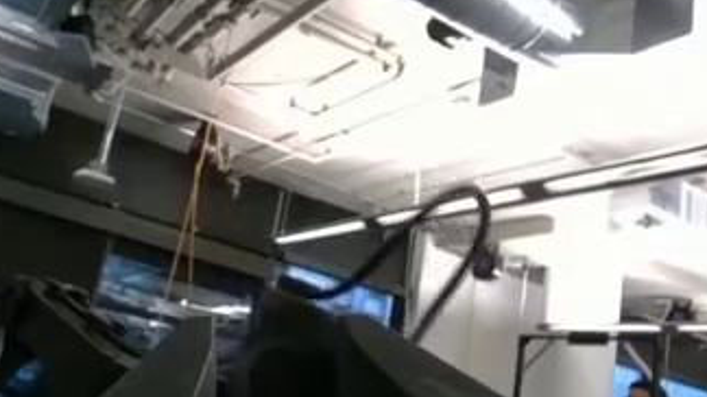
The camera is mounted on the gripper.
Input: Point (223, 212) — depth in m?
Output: 5.14 m.
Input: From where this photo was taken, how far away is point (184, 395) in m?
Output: 0.07 m.
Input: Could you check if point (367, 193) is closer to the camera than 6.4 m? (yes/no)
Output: Yes.
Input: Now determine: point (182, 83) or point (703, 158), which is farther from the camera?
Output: Point (182, 83).
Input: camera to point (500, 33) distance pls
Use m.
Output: 2.68 m.
